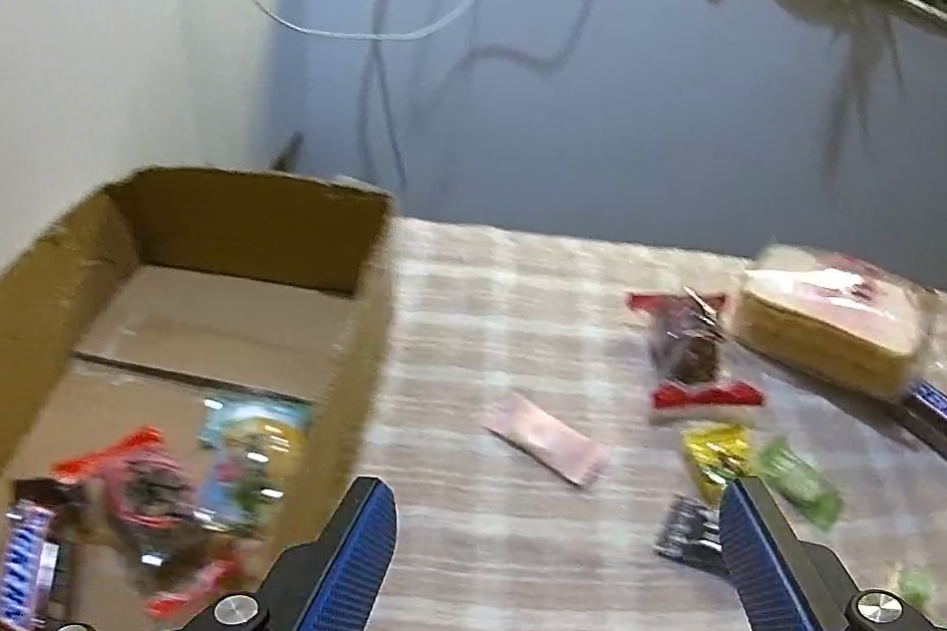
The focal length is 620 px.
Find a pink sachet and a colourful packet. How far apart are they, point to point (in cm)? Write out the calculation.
Pink sachet: pixel (544, 452), depth ~ 25.0 cm
Colourful packet: pixel (250, 452), depth ~ 20.2 cm
Offset in the image plane ~ 10.6 cm
Depth offset = 25.0 - 20.2 = 4.8 cm
Distance = sqrt(offset in the image plane**2 + depth offset**2) = sqrt(10.6**2 + 4.8**2) = 11.6 cm
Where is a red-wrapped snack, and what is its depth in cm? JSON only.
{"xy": [145, 493], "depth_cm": 16.4}
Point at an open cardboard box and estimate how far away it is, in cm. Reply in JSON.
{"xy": [359, 303], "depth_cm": 21.0}
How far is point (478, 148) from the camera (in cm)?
75.5
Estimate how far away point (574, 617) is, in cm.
19.8
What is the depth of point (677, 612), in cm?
20.5
